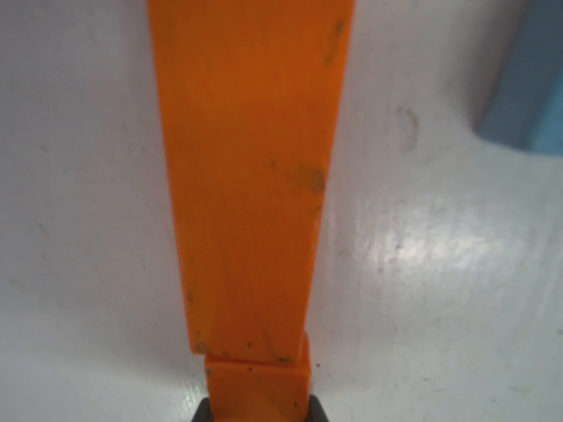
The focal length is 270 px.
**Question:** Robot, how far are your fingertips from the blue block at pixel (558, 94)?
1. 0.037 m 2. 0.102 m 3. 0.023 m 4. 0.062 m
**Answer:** 2.

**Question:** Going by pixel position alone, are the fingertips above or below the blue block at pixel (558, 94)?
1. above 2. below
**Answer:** 2.

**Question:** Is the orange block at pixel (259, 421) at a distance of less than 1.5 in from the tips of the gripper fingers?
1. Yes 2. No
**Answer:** 1.

